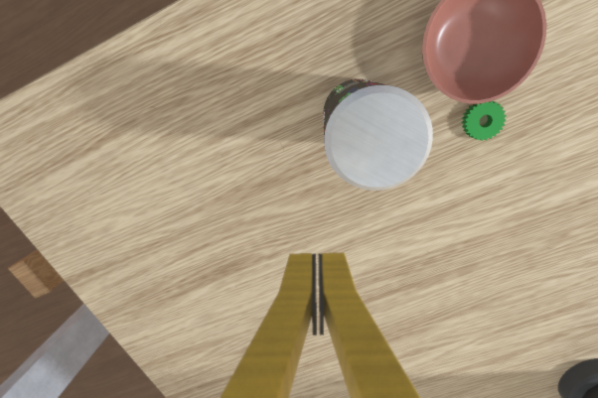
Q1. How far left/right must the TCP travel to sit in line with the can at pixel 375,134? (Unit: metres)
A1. Right by 0.036 m.

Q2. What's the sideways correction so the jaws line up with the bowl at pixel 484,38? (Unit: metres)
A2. Right by 0.154 m.

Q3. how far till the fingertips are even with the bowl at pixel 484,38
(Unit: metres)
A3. 0.195 m.

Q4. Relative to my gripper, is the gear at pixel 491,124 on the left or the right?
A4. Right.

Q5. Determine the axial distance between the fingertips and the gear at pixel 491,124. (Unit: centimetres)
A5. 18.5 cm.

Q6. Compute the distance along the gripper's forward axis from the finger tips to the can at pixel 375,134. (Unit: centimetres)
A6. 7.6 cm.

